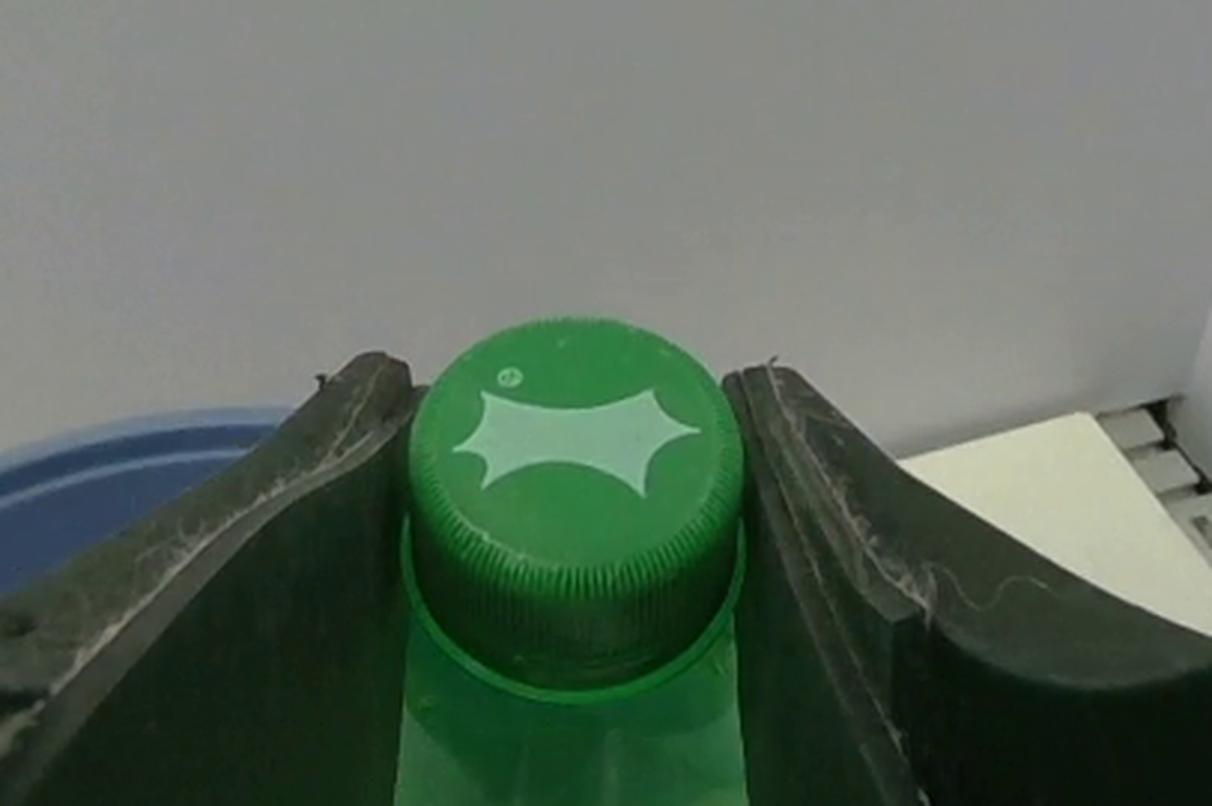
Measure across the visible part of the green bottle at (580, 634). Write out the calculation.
True size ≈ 2.8 cm
Opposite edges: (413, 634), (729, 634)
Size in the image = 729 - 413 = 316 px
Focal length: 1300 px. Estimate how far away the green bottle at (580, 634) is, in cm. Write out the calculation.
Depth = focal length × true size / size in the image = 1300 × 2.8 / 316 = 11.5 cm
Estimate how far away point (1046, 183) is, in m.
0.555
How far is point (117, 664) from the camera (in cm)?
6.5
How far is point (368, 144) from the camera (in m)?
0.460
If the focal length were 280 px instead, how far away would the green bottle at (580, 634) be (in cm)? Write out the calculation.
Depth = focal length × true size / size in the image = 280 × 2.8 / 316 = 2.5 cm
